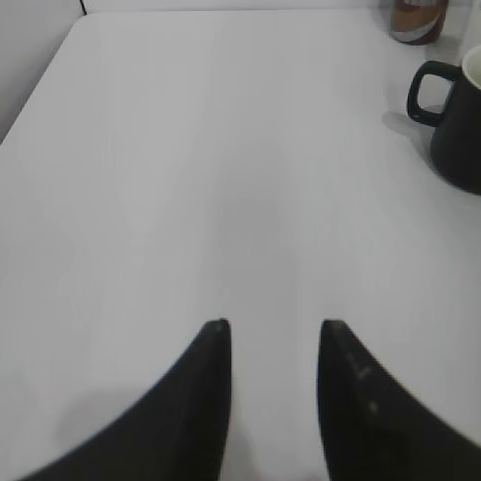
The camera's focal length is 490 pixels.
Horizontal and vertical move so the jaws point at the handle near (445, 70)? Report lengths in m. 0.135 m to the right, 0.049 m up
What distance along the pointing axis separates the jaws from the handle near (445, 70)? Report lengths in m. roughly 0.296 m
